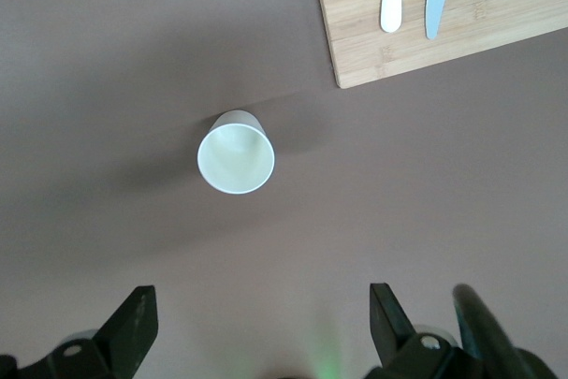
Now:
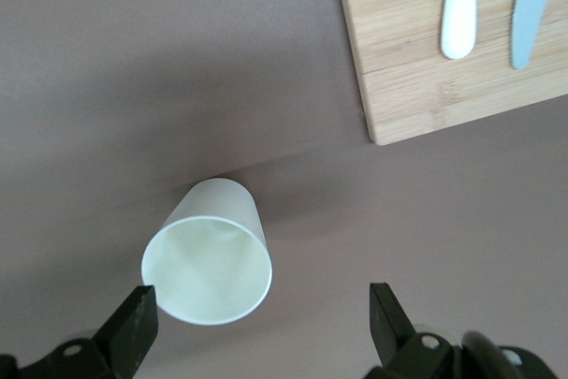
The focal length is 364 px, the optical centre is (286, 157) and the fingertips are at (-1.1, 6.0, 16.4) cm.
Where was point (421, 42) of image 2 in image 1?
[368, 21]
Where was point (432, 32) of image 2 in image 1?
[375, 14]
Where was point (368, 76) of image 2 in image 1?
[334, 42]
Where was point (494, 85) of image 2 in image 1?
[416, 49]
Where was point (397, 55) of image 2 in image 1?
[353, 29]
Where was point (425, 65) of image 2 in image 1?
[371, 35]
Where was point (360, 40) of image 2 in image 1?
[329, 19]
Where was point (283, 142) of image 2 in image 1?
[278, 86]
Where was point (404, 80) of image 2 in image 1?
[358, 45]
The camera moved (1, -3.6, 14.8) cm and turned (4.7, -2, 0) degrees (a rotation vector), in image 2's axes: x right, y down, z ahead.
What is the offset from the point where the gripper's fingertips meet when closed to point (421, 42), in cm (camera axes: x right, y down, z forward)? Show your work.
Same point in image 1: (368, 21)
Lens distortion: small
With the camera's turn undone = (368, 21) rotated by (-4.7, 2, 0) degrees = (379, 53)
Disparity in x = 379 - 421 = -42 px
Pixels from centre = 379 - 286 = 93 px
Depth = (focal length * move right - pixels from centre * move ahead) / disparity = (364 * 1 - 93 * 14.8) / (-42) = (364 - 1376.4) / (-42) = -1012.4 / (-42) = 24.1 cm
Right of the camera = (x - centre x) * depth / focal length = (421 - 286) * 24.1 / 364 = 8.9 cm
Down from the camera = (y - centre y) * depth / focal length = (42 - 157) * 24.1 / 364 = -7.6 cm
From the fingertips = (right, down, depth) - fingertips = (8.9, -7.6, 24.1) - (-1.1, 6.0, 16.4) = (10.0, -13.6, 7.7) cm
Is that point where the fingertips would close? no
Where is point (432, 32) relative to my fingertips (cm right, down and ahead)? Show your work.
Same point in image 1: (375, 14)
Lens distortion: small
With the camera's turn undone = (375, 14) rotated by (-4.7, 2, 0) degrees = (386, 46)
Disparity in x = 386 - 432 = -46 px
Pixels from centre = 386 - 286 = 100 px
Depth = (focal length * move right - pixels from centre * move ahead) / disparity = (364 * 1 - 100 * 14.8) / (-46) = (364 - 1480) / (-46) = -1116 / (-46) = 24.3 cm
Right of the camera: about 9.9 cm
Down from the camera: about -8.5 cm
From the fingertips = (right, down, depth) - fingertips = (9.9, -8.5, 24.3) - (-1.1, 6.0, 16.4) = (11.0, -14.5, 7.9) cm
Is that point where the fingertips would close? no
